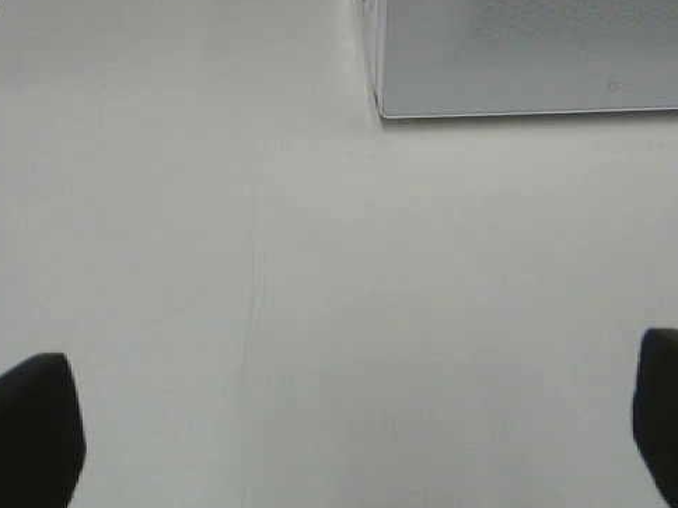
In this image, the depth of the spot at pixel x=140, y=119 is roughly 534 mm.
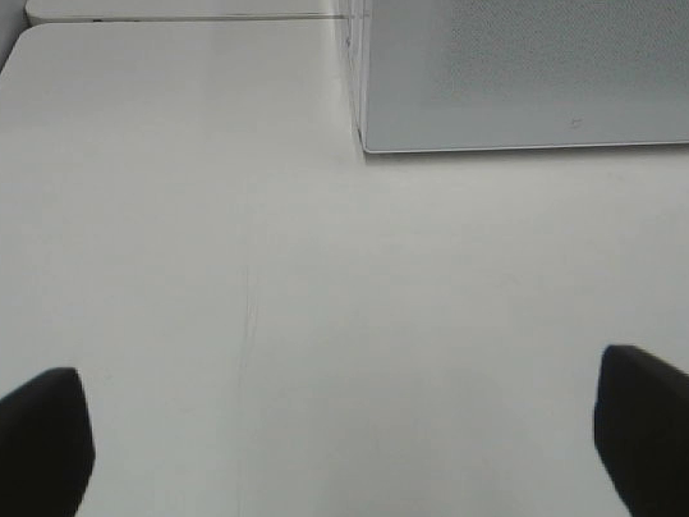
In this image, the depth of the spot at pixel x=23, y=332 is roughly 419 mm.
